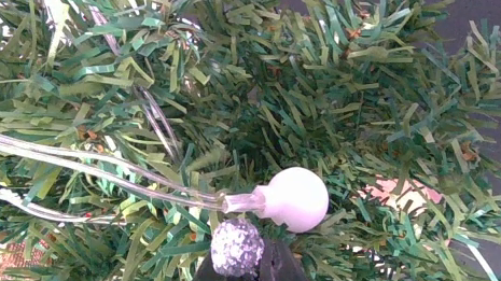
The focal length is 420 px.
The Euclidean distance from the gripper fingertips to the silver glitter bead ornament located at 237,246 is 3 centimeters.
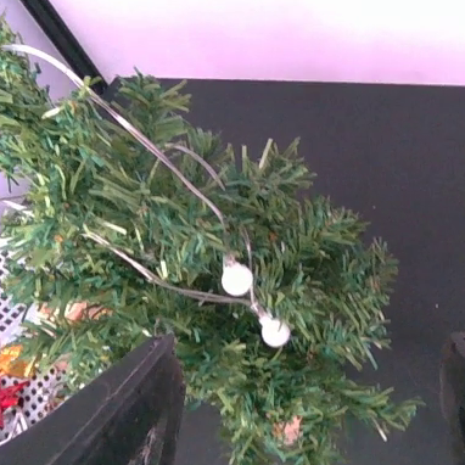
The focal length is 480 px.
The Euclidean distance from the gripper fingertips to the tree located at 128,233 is 15 centimeters.
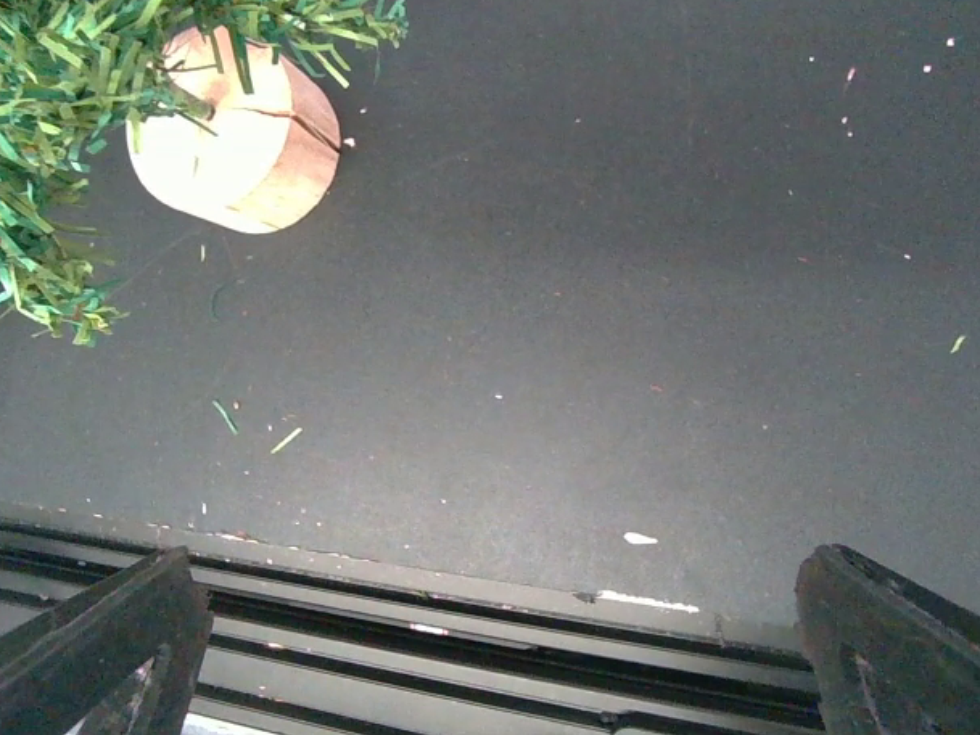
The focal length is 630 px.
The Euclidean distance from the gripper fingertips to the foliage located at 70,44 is 14 centimeters.
